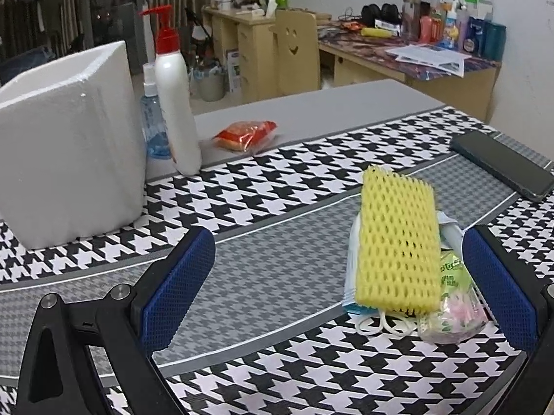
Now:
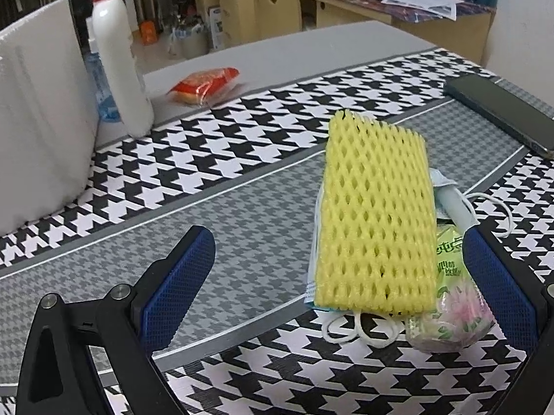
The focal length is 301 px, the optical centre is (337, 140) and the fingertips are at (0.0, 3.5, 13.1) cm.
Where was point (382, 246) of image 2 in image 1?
[402, 262]
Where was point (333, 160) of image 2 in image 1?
[367, 201]
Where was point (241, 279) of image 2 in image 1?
[290, 291]
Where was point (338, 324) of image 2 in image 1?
[367, 323]
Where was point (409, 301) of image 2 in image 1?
[421, 300]
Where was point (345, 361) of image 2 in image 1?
[372, 350]
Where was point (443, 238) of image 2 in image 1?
[445, 260]
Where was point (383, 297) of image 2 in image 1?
[403, 296]
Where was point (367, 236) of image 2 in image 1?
[392, 255]
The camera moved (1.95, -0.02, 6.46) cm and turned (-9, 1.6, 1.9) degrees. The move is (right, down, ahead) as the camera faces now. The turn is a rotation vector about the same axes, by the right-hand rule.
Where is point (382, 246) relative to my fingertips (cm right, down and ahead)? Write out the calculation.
Match in image 1: (402, 262)
Lens distortion: too large to triangulate
Depth by eye ≈ 13.7 cm
Right of the camera ≈ 2.1 cm
Down from the camera ≈ 5.1 cm
Offset = (right, down, depth) − fingertips = (2.1, 5.1, 13.7) − (0.0, 3.5, 13.1) = (2.1, 1.6, 0.6) cm
Would closing now pinch that exact spot? maybe
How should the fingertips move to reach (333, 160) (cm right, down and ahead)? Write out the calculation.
Match in image 1: (367, 201)
Lens distortion: small
With the camera's turn undone = (367, 201) rotated by (9, -1.6, -1.9) degrees = (359, 152)
Parallax in x = 359 − 333 = 26 px
Pixels from centre = 359 − 337 = 22 px
Depth = (focal length × move right − pixels from centre × move ahead) / parallax = (301 × 1.95 − 22 × 6.46) / 26 = (586.95 − 142.12) / 26 = 444.83 / 26 = 17.1 cm
Right of the camera = (x − centre x) × depth / focal length = (333 − 337) × 17.1 / 301 = -0.2 cm
Down from the camera = (y − centre y) × depth / focal length = (160 − 140) × 17.1 / 301 = 1.1 cm
Offset = (right, down, depth) − fingertips = (-0.2, 1.1, 17.1) − (0.0, 3.5, 13.1) = (-0.2, -2.4, 4.0) cm
Would closing now pinch that exact spot? no
